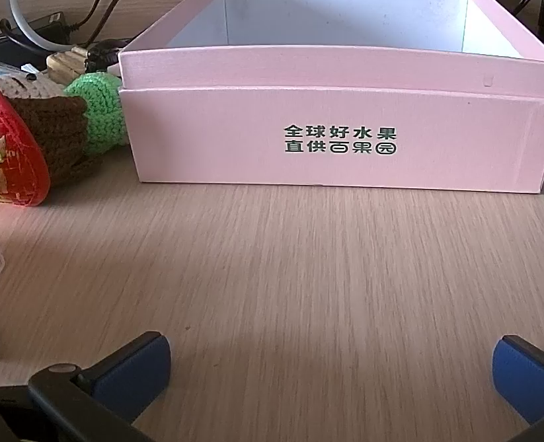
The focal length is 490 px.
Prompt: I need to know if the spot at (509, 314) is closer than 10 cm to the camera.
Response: no

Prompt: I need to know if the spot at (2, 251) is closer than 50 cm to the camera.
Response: yes

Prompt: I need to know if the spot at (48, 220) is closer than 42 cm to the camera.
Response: yes

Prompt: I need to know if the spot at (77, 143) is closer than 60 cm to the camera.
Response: yes

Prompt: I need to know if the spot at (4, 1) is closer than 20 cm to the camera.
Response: no

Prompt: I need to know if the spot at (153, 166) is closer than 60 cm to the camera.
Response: yes

